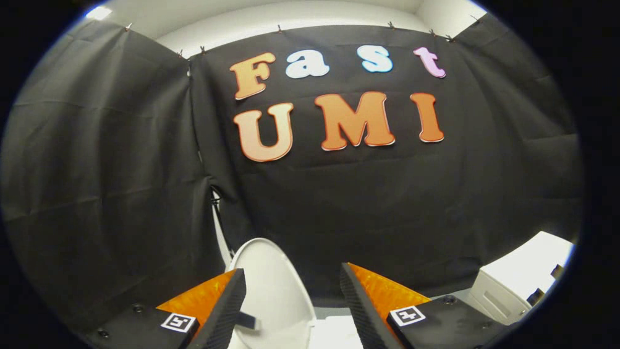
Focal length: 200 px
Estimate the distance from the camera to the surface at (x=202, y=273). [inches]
35.4 in
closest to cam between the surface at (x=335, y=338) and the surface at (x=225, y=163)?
The surface at (x=335, y=338)
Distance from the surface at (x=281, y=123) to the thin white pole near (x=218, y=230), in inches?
34.6 in
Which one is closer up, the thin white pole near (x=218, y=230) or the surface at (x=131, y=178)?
The surface at (x=131, y=178)
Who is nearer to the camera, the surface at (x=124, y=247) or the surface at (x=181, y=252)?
The surface at (x=124, y=247)
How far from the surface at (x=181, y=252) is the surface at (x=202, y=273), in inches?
8.6 in
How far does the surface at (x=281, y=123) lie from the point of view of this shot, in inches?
43.2 in
